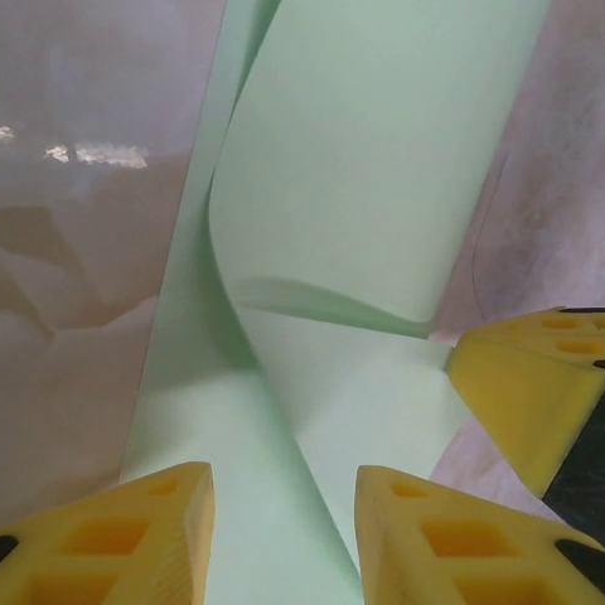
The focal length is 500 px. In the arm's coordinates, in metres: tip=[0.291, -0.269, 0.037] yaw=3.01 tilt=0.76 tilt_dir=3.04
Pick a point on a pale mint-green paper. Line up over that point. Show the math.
Pale mint-green paper: pixel (361, 390)
Spot straight below the gripper: (212, 430)
Error right in the image ≈ 0.050 m
Error up in the image ≈ -0.012 m (measured in the arm's xy plane; from this camera angle, the point appears above the landing spot)
Image right, in the arm's axes = (cos(yaw), sin(yaw)) = (cos(3.01), sin(3.01)) = (-0.991, 0.131)
Image up, in the arm's axes = (-sin(yaw), cos(yaw)) = (-0.131, -0.991)
Move = error right × image right + error up × image up = 0.050 × (-0.991, 0.131) + (-0.012) × (-0.131, -0.991) = (-0.048, 0.018) m
Goal = tip + move = (0.291, -0.269) + (-0.048, 0.018) = (0.243, -0.251) m
Length of the move = √((-0.048)² + 0.018²) = 0.051 m
Already lined up (within 0.02 m)? 0.051 ≥ 0.02, so no
